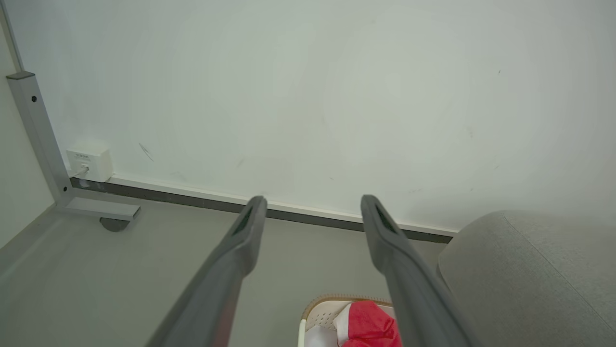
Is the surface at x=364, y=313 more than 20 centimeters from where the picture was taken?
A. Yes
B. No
A.
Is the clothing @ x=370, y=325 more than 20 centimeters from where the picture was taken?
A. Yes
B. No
A.
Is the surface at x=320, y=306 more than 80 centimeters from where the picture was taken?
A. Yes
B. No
B.
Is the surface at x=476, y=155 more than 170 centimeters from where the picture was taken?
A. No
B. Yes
A.
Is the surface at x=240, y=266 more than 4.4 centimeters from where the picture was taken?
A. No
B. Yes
B.
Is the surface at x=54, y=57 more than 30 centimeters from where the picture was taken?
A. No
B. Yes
B.
